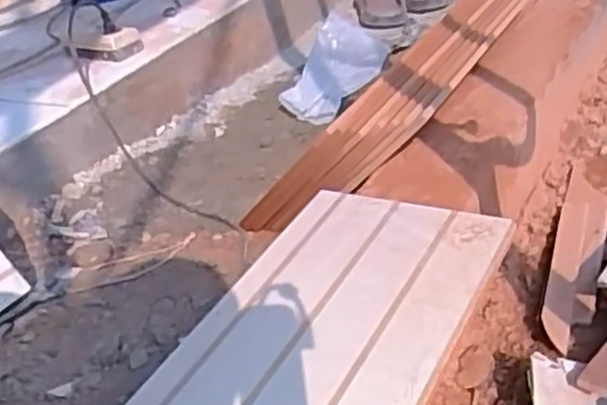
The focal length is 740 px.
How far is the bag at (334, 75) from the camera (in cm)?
131.7
